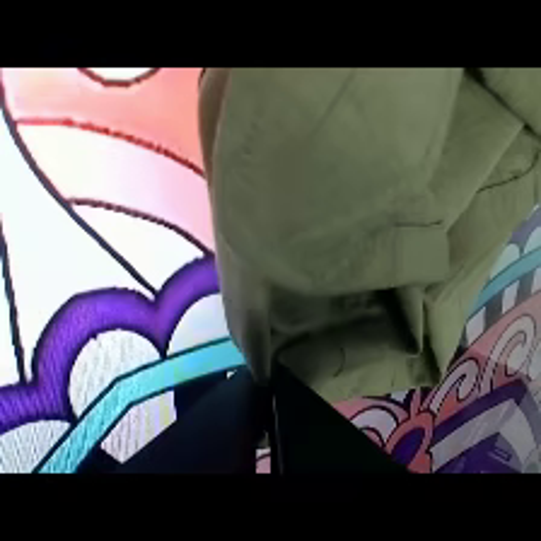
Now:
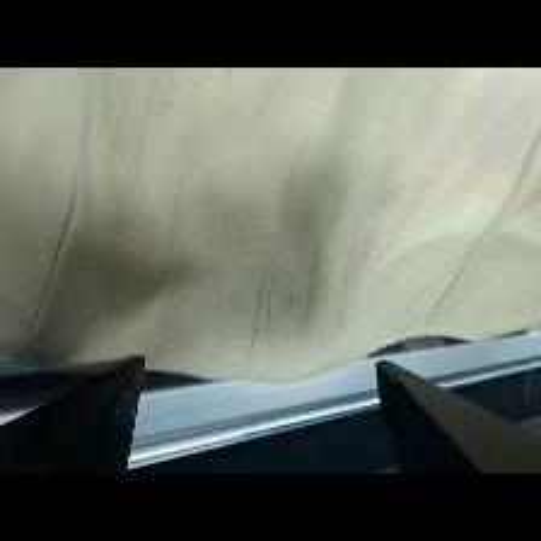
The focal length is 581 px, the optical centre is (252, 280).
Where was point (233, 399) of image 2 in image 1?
out of view
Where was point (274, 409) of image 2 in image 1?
out of view
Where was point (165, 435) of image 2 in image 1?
out of view
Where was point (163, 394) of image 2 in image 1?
out of view
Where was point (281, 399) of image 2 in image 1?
out of view
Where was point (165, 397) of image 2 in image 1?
out of view
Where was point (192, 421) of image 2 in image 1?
out of view
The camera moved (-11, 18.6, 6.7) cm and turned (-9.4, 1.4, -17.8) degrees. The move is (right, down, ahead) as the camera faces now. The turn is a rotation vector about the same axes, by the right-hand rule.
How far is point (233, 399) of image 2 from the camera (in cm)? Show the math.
In image 1: out of view, so can't triangulate
Depth ≈ 24.4 cm
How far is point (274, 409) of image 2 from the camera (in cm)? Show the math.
In image 1: out of view, so can't triangulate
Depth ≈ 26.6 cm
